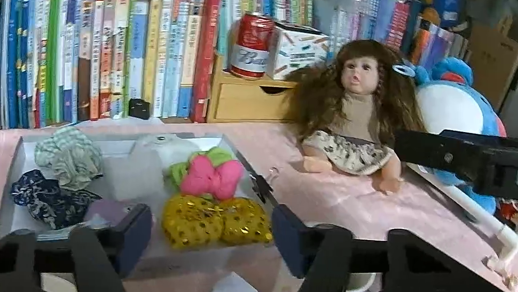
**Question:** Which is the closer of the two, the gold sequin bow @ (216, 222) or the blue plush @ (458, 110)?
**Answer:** the gold sequin bow

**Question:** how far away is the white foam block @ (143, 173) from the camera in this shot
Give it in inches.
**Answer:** 13.7 in

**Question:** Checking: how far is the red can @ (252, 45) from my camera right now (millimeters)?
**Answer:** 576 mm

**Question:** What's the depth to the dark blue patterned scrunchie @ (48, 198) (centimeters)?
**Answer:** 31.1 cm

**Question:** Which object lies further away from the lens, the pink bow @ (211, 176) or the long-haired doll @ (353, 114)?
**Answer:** the long-haired doll

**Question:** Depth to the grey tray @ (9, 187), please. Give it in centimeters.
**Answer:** 32.3 cm

